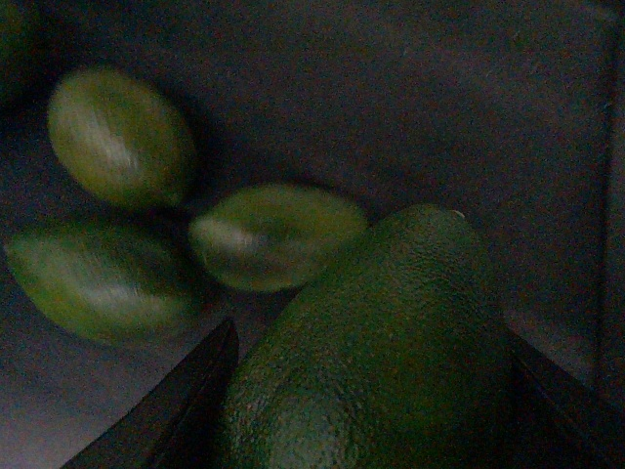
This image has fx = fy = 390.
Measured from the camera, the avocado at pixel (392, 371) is 63 mm away.
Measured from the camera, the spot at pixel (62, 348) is 196 mm away.
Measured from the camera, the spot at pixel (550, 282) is 256 mm away.
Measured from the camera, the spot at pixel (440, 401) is 63 mm away.
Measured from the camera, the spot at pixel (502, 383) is 74 mm away.
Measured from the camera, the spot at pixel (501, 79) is 309 mm away.
